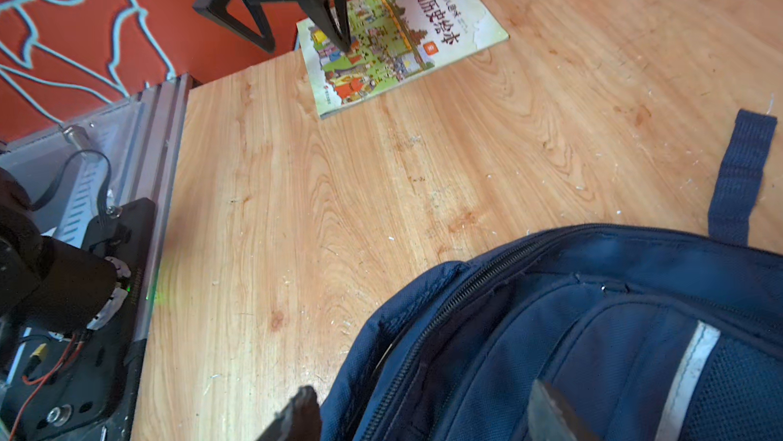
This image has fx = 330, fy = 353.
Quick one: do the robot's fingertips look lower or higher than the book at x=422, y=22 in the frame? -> Lower.
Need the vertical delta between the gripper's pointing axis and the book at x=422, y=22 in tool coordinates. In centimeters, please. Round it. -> Up: 10 cm.
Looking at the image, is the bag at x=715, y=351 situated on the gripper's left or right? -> Right.
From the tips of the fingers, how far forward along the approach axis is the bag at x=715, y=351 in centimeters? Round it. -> 5 cm.
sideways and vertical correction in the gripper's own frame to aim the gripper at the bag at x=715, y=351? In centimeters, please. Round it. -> Right: 14 cm, then down: 4 cm.
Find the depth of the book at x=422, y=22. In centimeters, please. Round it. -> 41 cm.
